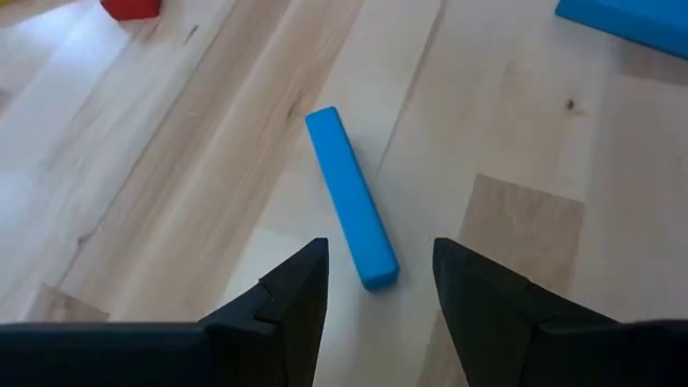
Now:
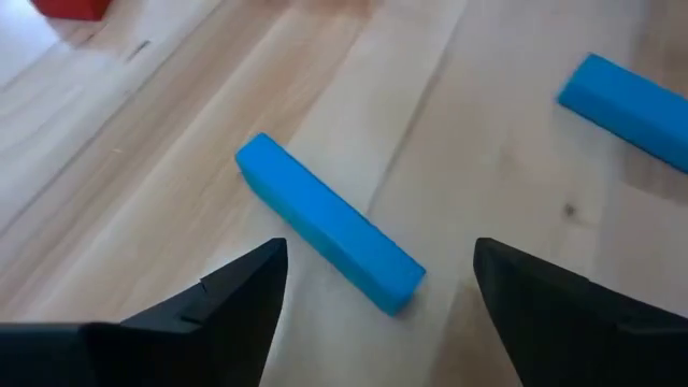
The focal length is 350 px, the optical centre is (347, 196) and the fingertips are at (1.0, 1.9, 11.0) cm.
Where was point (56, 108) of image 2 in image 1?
[141, 89]
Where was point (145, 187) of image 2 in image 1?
[218, 136]
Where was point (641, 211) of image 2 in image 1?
[637, 96]
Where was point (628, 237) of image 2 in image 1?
[624, 119]
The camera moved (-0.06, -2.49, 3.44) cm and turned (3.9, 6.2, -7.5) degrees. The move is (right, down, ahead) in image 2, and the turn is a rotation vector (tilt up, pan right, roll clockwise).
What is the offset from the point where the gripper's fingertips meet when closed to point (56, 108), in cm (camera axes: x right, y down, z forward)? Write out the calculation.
Same point in image 1: (141, 89)
Lens distortion: small
With the camera's turn undone = (141, 89) rotated by (-3.9, -6.2, 7.5) degrees = (107, 78)
Disparity in x = 107 − 56 = 51 px
Pixels from centre = 107 − 347 = -240 px
Depth = (focal length × move right − pixels from centre × move ahead) / disparity = (350 × (-0.06) − (-240) × 3.44) / 51 = (-21 − (-825.6)) / 51 = 804.6 / 51 = 15.8 cm
Right of the camera ≈ -13.4 cm
Down from the camera ≈ -4.1 cm
Offset = (right, down, depth) − fingertips = (-13.4, -4.1, 15.8) − (1.0, 1.9, 11.0) = (-14.4, -6.0, 4.8) cm
If I closed now, would that point be between the fingertips? no
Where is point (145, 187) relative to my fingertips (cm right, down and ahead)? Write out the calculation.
Same point in image 1: (218, 136)
Lens distortion: small
With the camera's turn undone = (218, 136) rotated by (-3.9, -6.2, 7.5) degrees = (183, 139)
Disparity in y = 139 − 187 = -48 px
Pixels from centre = 139 − 196 = -57 px
Depth = (focal length × move down − pixels from centre × move ahead) / disparity = (350 × (-2.49) − (-57) × 3.44) / (-48) = (-871.5 − (-196.08)) / (-48) = -675.42 / (-48) = 14.1 cm
Right of the camera = (x − centre x) × depth / focal length = (145 − 347) × 14.1 / 350 = -8.1 cm
Down from the camera = (y − centre y) × depth / focal length = (187 − 196) × 14.1 / 350 = -0.4 cm
Offset = (right, down, depth) − fingertips = (-8.1, -0.4, 14.1) − (1.0, 1.9, 11.0) = (-9.1, -2.3, 3.1) cm
If I closed now, would that point be between the fingertips? no
